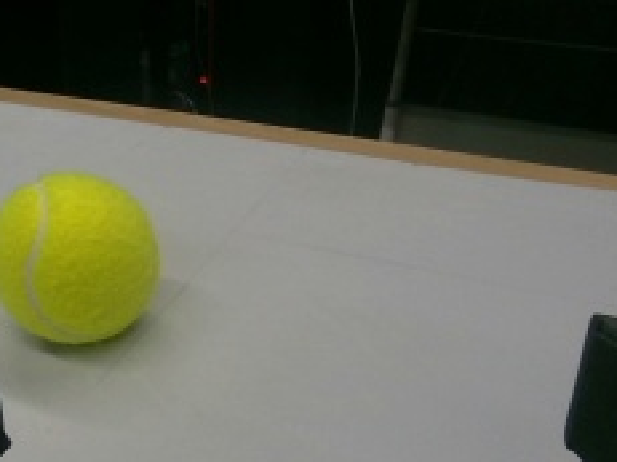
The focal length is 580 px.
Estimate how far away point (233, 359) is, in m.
0.235
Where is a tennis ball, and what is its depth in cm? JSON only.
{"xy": [70, 239], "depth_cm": 20.0}
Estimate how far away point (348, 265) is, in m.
0.296
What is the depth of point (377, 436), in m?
0.203
